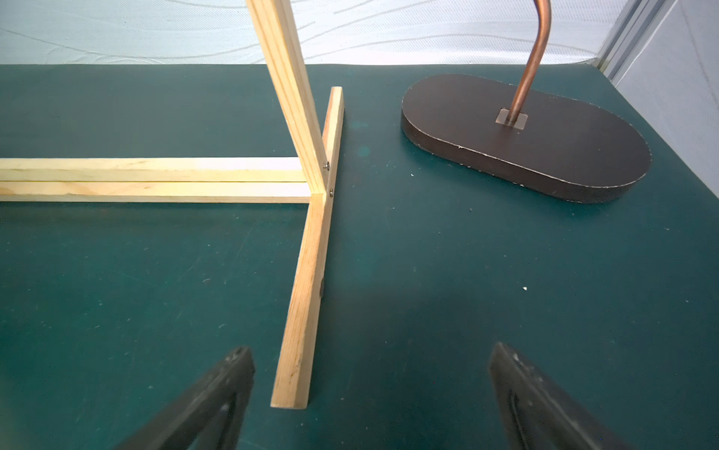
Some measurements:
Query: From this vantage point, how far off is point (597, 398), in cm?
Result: 13.8
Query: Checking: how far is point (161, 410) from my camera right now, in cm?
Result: 13.9
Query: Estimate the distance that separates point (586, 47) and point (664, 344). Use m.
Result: 0.353
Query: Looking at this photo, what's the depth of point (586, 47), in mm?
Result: 332
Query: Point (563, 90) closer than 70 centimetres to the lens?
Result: Yes
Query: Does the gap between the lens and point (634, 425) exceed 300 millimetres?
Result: No
